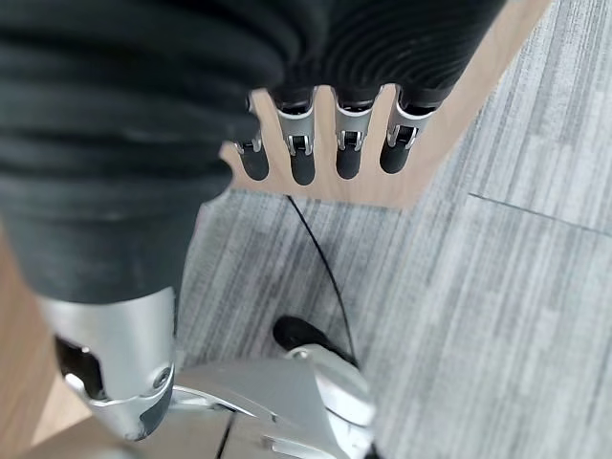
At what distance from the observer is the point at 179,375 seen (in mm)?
198

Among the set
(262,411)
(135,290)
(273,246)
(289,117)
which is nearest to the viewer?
(135,290)

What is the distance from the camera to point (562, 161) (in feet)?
2.019

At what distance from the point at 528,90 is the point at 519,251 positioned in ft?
1.135

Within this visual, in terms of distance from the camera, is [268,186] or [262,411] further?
[268,186]

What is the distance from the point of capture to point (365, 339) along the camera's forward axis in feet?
2.001

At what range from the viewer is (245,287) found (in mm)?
644

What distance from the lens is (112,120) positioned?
49mm

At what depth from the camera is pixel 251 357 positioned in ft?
2.051

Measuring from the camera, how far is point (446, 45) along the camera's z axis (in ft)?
0.217

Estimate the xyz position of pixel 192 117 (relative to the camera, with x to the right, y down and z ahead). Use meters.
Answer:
(-0.018, -0.023, 0.055)

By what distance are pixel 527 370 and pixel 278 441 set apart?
629 millimetres

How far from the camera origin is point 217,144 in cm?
6.4

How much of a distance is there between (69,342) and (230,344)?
1.965ft

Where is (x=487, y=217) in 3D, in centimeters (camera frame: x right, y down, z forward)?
(39.8, -5.4, 61.5)

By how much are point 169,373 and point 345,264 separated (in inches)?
21.85

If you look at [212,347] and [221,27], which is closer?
[221,27]

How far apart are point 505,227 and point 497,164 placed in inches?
5.14

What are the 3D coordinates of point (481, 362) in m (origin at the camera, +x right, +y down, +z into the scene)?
(0.367, 0.230, 0.584)

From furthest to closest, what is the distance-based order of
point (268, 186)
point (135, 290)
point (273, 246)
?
point (273, 246)
point (268, 186)
point (135, 290)

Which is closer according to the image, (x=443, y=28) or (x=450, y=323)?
(x=443, y=28)

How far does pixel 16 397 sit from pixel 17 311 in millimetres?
167

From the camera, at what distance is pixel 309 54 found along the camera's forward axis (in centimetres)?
6.7
